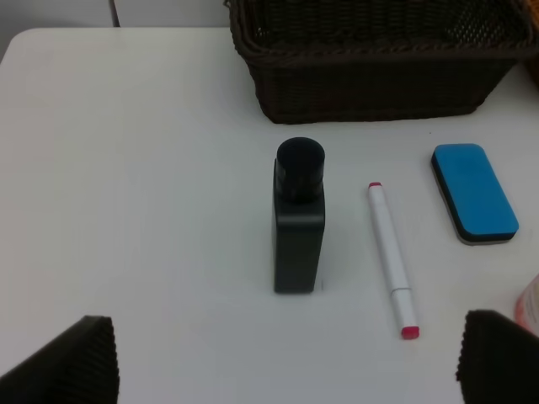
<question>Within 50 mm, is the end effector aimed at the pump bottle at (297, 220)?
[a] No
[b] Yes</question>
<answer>[a] No</answer>
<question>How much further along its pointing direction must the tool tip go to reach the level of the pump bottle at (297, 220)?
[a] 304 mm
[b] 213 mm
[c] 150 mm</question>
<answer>[b] 213 mm</answer>
